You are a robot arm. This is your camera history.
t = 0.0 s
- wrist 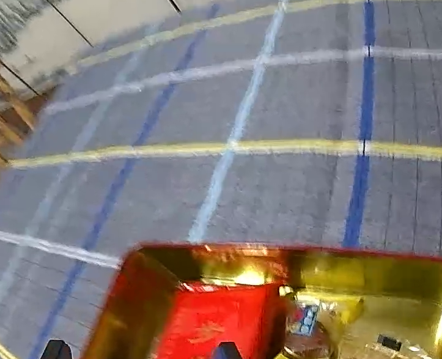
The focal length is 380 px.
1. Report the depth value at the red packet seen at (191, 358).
15.6 cm.
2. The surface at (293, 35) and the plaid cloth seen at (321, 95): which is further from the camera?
The surface at (293, 35).
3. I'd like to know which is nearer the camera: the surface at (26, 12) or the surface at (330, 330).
The surface at (330, 330).
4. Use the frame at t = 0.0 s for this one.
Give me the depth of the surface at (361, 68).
28.6 cm.
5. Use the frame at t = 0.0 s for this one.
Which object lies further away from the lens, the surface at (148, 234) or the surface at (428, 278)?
The surface at (148, 234).
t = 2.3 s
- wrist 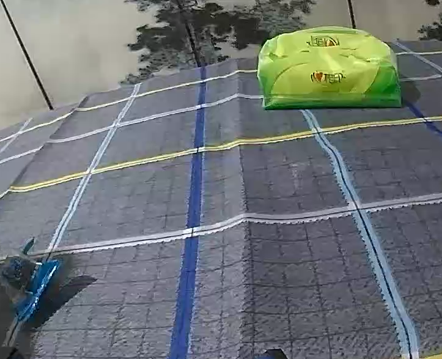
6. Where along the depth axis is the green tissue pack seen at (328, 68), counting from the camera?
32.7 cm.
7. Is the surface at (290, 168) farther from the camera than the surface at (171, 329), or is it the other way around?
The surface at (290, 168).
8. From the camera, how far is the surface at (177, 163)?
31.1 cm.
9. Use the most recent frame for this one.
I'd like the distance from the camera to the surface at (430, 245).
18.2 cm.
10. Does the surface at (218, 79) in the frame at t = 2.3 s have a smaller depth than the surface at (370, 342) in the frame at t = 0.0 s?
Nope.
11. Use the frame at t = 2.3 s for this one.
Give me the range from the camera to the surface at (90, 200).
29.1 cm.
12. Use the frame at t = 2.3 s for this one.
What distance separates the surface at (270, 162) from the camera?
28.1 cm.
